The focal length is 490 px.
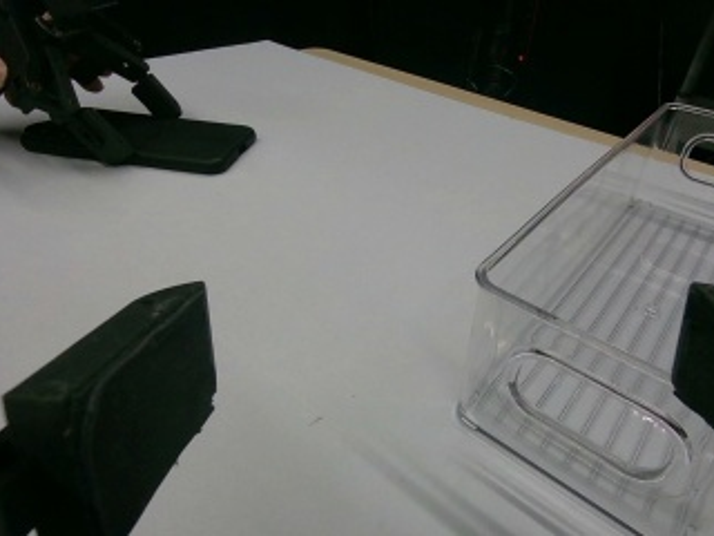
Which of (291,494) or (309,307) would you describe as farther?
(309,307)

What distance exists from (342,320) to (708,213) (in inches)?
10.55

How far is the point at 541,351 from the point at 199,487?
5.06 inches

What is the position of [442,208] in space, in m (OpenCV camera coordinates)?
(0.060, -0.041, 0.334)

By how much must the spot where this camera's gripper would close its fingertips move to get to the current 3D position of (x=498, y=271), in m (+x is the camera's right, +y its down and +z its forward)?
(0.031, -0.007, 0.054)

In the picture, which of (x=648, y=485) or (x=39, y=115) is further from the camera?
(x=39, y=115)

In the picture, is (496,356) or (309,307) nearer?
(496,356)

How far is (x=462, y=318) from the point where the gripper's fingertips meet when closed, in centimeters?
14.0

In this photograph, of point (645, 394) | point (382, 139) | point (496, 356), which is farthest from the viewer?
point (382, 139)

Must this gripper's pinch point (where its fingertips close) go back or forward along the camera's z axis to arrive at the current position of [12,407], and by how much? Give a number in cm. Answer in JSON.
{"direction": "back", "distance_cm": 5.6}

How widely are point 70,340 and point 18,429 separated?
0.20 m

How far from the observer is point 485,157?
1.323 feet

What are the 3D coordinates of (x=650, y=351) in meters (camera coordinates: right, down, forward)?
(0.142, 0.040, 0.221)

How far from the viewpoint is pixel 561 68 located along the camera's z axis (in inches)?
69.27

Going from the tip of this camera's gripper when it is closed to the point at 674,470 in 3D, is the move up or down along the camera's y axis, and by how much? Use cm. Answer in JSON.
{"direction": "down", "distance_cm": 5.1}

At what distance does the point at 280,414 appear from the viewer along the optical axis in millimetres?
201

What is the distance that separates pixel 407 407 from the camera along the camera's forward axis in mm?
203

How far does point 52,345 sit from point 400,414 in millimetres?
162

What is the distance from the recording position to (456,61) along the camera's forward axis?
5.314 ft

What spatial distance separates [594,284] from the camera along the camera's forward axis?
0.865 feet

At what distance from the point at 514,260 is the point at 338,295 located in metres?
0.11

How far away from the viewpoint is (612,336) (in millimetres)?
231

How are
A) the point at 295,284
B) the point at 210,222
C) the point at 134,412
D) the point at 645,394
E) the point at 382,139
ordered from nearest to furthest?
the point at 134,412, the point at 645,394, the point at 295,284, the point at 210,222, the point at 382,139

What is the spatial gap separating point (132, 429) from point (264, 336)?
17.3 centimetres

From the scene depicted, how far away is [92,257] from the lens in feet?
0.93

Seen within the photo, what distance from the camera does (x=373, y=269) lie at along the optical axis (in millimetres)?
278

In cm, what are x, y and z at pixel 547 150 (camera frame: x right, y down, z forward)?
(17.0, -10.4, 41.8)
